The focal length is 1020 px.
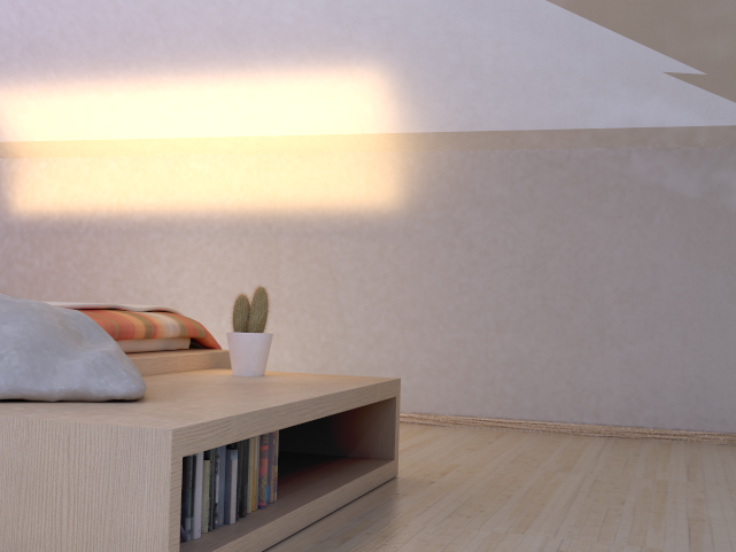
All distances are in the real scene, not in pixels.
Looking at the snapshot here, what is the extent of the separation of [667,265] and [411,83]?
4.38 ft

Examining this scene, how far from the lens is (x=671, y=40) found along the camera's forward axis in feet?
13.1

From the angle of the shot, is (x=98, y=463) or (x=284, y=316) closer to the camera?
(x=98, y=463)

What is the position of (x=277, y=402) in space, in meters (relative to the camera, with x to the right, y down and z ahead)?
(-0.20, 0.28, 2.29)

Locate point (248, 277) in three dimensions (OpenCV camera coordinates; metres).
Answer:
(-0.57, 0.01, 4.86)

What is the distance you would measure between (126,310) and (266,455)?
1.12 meters

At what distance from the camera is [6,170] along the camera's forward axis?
528 centimetres

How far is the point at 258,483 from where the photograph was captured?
91.6 inches

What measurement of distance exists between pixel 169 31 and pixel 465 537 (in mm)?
2967

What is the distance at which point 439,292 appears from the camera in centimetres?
458

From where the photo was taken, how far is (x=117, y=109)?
489 centimetres

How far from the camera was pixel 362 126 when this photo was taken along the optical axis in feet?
15.2

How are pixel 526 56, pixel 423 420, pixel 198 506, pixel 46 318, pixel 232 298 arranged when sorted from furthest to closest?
pixel 232 298, pixel 423 420, pixel 526 56, pixel 46 318, pixel 198 506

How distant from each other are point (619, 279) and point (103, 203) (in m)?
2.54

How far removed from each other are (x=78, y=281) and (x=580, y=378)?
8.28ft

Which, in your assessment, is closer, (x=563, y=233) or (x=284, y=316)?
(x=563, y=233)

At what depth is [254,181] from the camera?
487 cm

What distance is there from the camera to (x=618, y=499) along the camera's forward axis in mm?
2892

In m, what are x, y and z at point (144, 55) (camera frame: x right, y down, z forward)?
(-1.02, -1.00, 4.64)

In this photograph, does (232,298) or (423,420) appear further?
(232,298)

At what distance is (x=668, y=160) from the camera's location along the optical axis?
14.1 feet

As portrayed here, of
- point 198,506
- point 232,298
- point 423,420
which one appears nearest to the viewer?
point 198,506

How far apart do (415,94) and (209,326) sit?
1493mm
